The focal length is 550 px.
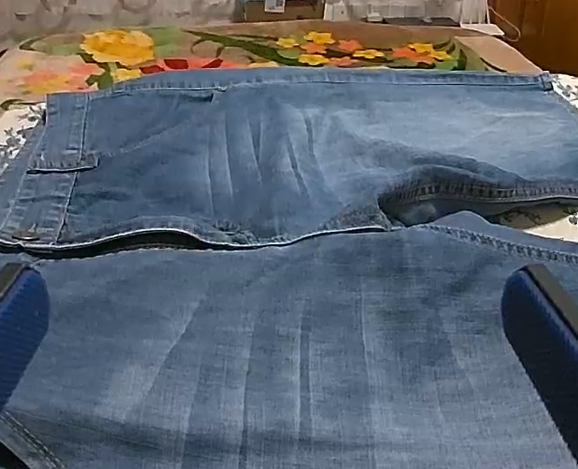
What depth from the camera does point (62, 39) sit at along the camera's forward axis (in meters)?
1.332

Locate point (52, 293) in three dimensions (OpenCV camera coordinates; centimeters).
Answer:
(-12.4, 3.6, 27.1)

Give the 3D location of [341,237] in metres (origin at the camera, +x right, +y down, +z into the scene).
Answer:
(0.029, 0.002, 0.306)

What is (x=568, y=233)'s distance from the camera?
1.199 ft

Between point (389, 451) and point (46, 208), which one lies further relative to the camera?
point (46, 208)

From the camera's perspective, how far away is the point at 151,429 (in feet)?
0.712

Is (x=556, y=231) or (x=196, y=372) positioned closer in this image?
(x=196, y=372)

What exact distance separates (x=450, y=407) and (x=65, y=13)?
219.7 centimetres

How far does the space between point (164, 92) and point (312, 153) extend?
0.570ft

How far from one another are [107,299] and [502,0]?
2367mm

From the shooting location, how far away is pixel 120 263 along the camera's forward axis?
29.2cm

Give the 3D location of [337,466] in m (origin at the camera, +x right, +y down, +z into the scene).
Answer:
(0.021, 0.102, 0.220)

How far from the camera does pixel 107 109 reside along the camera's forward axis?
0.457m

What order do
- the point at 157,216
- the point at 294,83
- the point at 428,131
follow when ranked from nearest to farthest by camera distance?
the point at 157,216
the point at 428,131
the point at 294,83

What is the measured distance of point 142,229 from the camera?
0.315m

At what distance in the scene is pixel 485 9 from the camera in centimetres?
223.8

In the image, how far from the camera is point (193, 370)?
24.7 cm

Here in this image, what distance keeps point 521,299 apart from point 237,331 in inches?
7.30

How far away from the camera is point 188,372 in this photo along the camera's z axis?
0.246 metres

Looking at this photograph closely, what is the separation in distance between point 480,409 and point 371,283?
0.295 ft

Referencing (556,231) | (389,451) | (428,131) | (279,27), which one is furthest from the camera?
(279,27)

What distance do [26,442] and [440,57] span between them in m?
1.375

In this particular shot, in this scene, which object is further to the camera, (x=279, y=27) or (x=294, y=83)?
(x=279, y=27)
